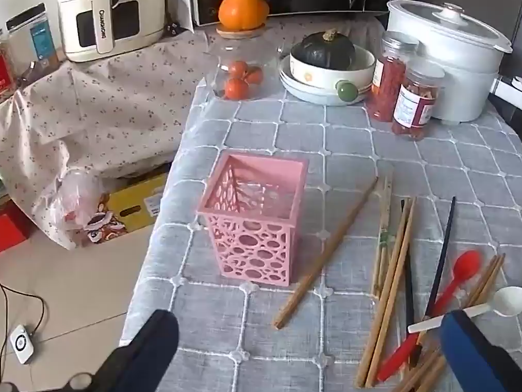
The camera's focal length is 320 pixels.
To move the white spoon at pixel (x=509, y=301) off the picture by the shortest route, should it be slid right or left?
Right.

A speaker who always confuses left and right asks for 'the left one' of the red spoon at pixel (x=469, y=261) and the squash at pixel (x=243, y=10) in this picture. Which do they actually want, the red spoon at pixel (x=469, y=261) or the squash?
The red spoon.

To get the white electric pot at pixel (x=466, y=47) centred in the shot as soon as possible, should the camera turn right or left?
Right.

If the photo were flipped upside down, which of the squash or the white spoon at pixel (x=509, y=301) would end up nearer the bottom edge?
The squash.

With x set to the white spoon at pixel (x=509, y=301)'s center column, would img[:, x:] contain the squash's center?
No.

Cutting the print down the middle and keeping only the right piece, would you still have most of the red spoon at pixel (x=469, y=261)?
Yes.

